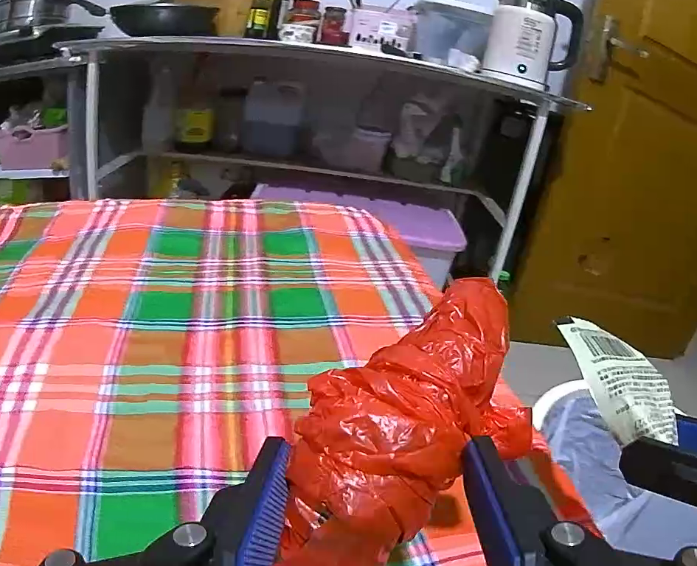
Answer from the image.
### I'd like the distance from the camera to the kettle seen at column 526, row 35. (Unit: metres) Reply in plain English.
About 0.794 m from the camera.

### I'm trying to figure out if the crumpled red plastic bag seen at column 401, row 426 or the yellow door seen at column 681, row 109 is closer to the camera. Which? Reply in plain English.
The crumpled red plastic bag, it seems.

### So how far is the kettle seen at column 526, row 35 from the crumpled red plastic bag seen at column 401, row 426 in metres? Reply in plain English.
~0.953 m

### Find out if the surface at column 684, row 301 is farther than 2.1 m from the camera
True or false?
False.

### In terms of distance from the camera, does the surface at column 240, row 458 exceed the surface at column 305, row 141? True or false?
False.

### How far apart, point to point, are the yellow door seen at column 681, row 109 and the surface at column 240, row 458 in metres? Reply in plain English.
approx 1.345 m

